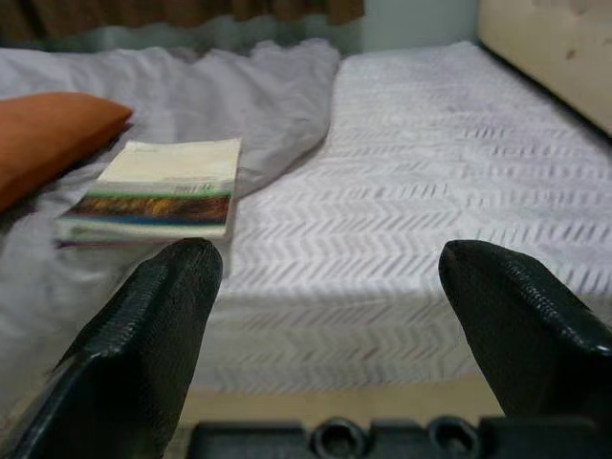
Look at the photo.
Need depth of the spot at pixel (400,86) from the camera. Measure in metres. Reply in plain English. Seen from the camera, the spot at pixel (400,86) lies at a depth of 0.919 metres.
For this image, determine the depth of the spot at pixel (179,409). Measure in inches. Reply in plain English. From where the picture was taken, the spot at pixel (179,409) is about 3.0 inches away.
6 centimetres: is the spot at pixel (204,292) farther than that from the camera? yep
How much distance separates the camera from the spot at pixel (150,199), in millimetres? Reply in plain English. The spot at pixel (150,199) has a depth from the camera of 518 millimetres.
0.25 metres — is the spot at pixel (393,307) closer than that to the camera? nope
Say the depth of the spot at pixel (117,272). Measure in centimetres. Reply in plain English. Looking through the camera, the spot at pixel (117,272) is about 47.3 centimetres away.
